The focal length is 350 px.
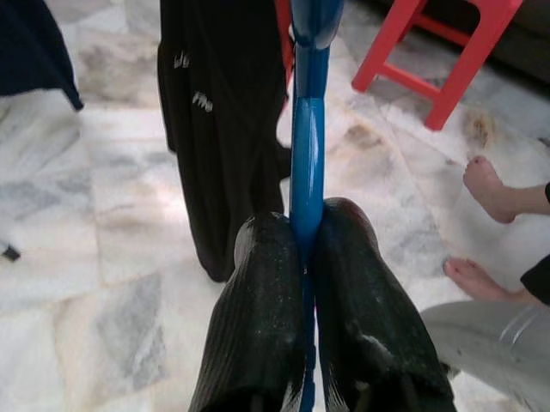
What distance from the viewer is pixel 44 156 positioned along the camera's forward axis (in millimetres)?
986

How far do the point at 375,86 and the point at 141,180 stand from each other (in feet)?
2.831

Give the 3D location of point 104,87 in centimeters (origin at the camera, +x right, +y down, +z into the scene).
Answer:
(-56.6, -38.0, 111.7)

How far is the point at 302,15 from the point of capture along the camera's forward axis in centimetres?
7.7

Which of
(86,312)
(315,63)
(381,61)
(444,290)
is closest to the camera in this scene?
(315,63)

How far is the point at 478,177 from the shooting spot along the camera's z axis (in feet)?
2.970

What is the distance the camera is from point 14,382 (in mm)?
746

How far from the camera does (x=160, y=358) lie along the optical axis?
2.607ft

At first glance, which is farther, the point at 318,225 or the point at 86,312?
the point at 86,312

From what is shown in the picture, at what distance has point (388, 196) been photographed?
1059 millimetres

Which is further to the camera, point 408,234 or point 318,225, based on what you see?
point 408,234

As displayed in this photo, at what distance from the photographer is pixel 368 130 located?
3.810 ft

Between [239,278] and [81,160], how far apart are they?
1.091 meters

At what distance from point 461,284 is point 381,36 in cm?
77.0

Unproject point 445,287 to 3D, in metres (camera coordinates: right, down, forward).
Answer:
(0.452, 0.225, 0.956)

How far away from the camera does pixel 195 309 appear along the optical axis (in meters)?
0.849

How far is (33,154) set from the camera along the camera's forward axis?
0.985m

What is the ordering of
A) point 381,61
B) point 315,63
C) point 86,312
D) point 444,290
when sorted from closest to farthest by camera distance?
point 315,63, point 86,312, point 444,290, point 381,61

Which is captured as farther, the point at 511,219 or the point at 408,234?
the point at 408,234

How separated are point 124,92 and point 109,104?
6.3 centimetres

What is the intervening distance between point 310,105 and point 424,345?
2.40 inches

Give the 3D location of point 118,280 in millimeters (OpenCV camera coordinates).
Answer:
(-401, 186, 858)

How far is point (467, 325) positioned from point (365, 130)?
89.3cm
